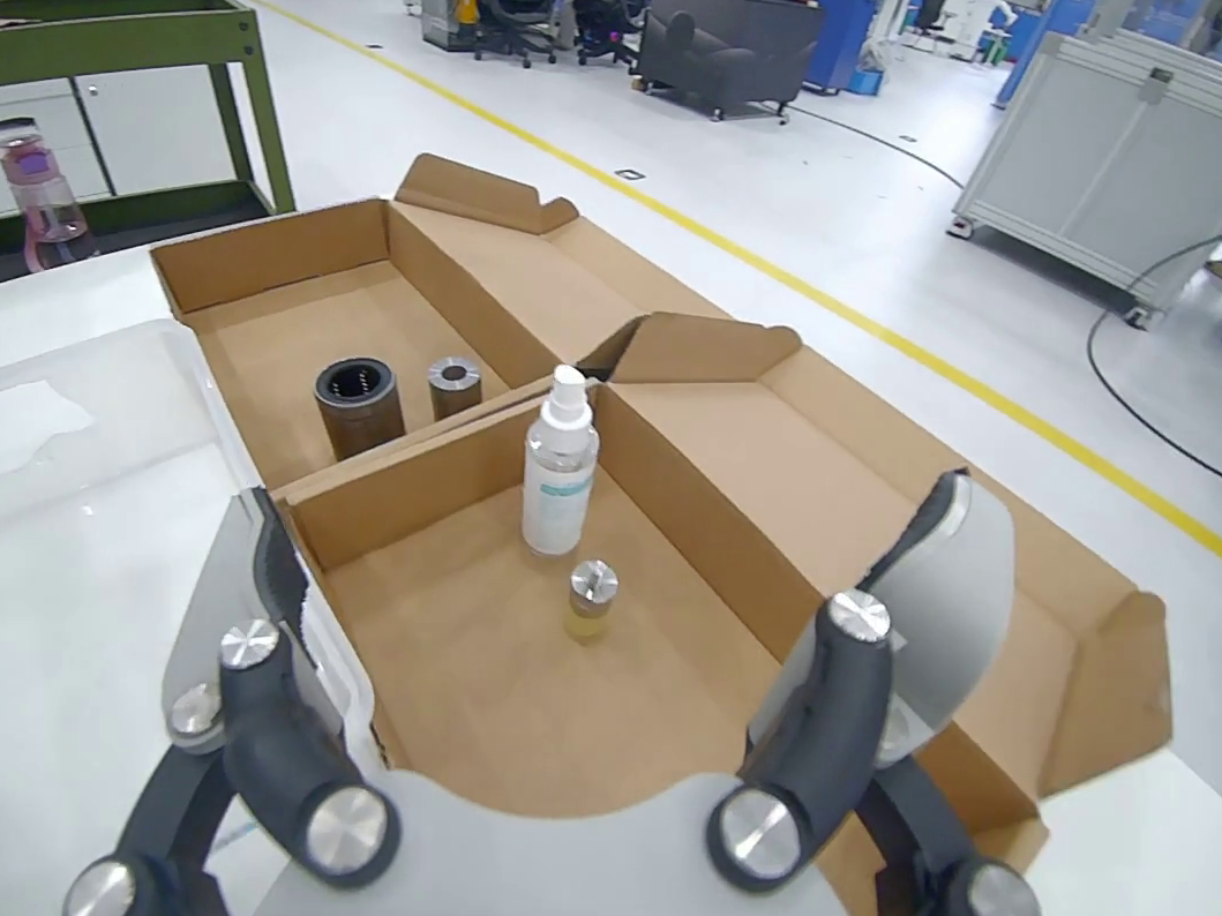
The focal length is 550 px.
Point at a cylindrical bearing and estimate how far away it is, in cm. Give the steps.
Position in the image: (359, 405)
Endpoints: (322, 416), (397, 391)
Apparent span = √((397 − 322)² + (416 − 391)²) = 79 px
Real span ≈ 4.9 cm
Distance = focal length × real span ÷ apparent span = 550 × 4.9 ÷ 79 = 34.1 cm
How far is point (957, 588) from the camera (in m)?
0.08
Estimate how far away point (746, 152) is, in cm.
302.2
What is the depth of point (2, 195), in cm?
139.8
